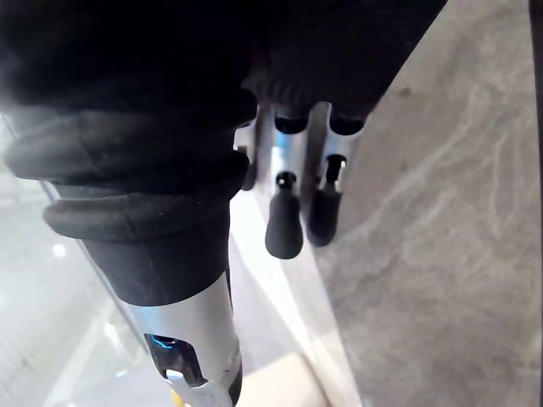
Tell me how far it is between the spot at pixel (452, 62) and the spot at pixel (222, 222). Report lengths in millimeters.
About 113 millimeters
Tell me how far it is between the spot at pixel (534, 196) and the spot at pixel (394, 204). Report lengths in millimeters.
About 82 millimeters
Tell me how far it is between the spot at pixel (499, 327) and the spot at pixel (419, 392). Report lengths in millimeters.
About 59 millimeters
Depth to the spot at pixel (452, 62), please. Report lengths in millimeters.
About 102 millimeters
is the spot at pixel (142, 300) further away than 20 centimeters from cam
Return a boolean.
False
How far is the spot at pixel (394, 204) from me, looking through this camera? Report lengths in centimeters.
About 11.2 centimeters
